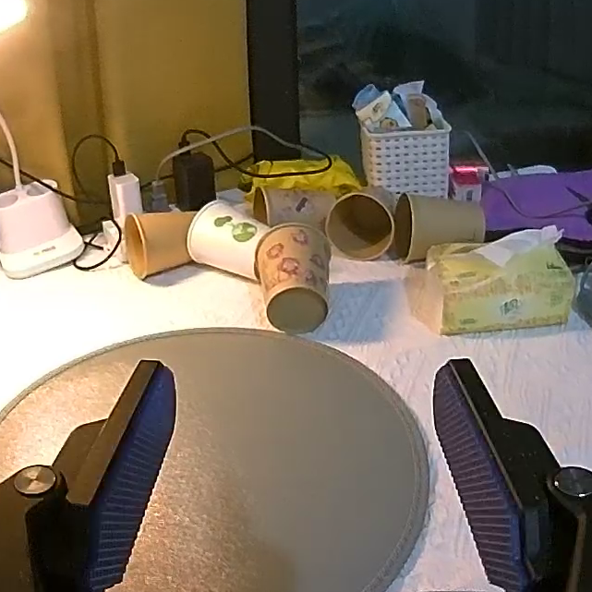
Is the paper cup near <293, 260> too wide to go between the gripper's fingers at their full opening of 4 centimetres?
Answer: Yes
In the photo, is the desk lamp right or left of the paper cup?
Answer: Left
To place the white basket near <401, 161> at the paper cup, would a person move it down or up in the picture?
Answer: Down
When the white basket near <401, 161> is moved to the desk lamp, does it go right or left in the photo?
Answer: Left
